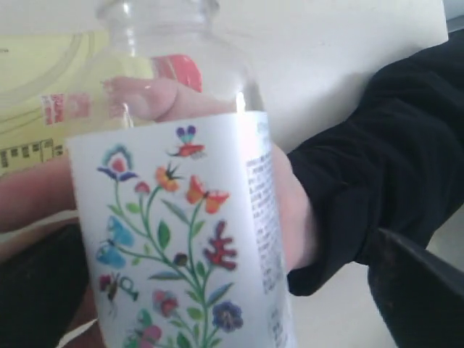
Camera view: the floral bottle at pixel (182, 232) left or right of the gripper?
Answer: left
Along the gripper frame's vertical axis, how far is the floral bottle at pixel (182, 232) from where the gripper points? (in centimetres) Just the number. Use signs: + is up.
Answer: 2.2
